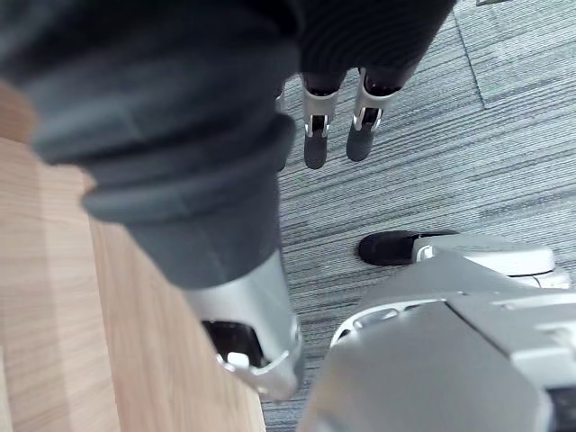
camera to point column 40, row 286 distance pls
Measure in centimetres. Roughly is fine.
Close to 59 cm.

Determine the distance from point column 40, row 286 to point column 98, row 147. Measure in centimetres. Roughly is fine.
74 cm or so.

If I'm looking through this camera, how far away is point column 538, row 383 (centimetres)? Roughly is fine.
Around 7 cm.

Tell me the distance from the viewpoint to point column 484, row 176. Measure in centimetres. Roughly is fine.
51 cm.

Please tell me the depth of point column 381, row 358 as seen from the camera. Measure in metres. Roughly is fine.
It's roughly 0.10 m from the lens.

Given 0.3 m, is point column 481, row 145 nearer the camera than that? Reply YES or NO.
NO

